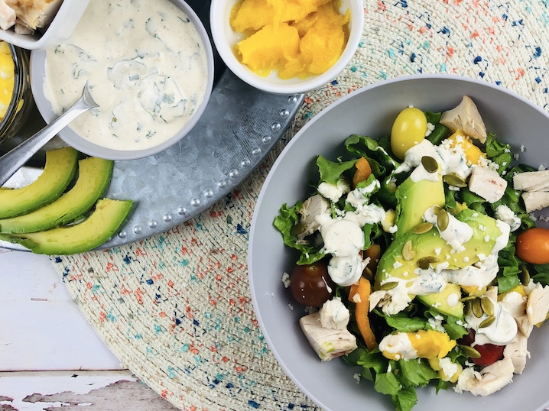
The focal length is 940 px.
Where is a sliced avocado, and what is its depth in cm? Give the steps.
Location: (436, 248)
Edge pixels: (377, 267), (498, 229)
Apparent size = √((498 − 377)² + (267 − 229)²) = 127 px
True size ≈ 7.4 cm
Depth = focal length × true size ÷ apparent size = 940 × 7.4 ÷ 127 = 54.8 cm
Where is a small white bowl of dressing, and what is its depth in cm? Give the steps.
Location: (128, 71)
Edge pixels: (66, 143), (186, 4)
Apparent size = √((186 − 66)² + (143 − 4)²) = 184 px
True size ≈ 11.0 cm
Depth = focal length × true size ÷ apparent size = 940 × 11.0 ÷ 184 = 56.2 cm
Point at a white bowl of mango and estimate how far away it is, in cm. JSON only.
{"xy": [287, 15], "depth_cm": 55.8}
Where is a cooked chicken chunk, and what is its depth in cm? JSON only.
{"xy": [547, 181], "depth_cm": 56.7}
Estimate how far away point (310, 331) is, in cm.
56.1
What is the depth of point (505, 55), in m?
0.625
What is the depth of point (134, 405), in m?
0.648
